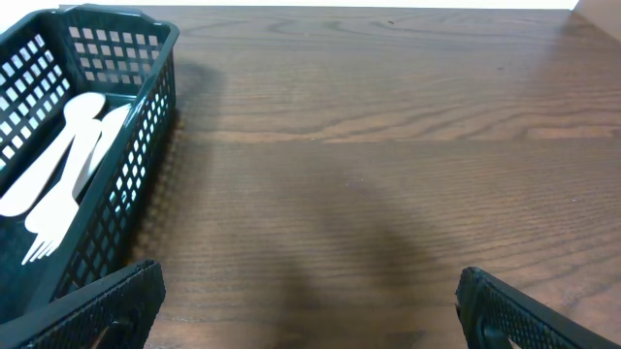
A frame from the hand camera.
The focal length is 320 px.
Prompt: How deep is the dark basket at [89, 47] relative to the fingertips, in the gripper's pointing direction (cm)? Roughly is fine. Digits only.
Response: 26

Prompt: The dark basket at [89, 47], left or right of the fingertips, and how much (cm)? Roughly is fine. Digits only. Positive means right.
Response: -22

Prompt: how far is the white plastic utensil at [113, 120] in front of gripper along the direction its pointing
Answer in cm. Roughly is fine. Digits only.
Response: 23

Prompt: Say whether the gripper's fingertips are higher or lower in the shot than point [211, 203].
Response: lower

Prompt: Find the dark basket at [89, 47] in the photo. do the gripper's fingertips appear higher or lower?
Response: lower

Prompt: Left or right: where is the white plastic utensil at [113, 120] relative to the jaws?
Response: left

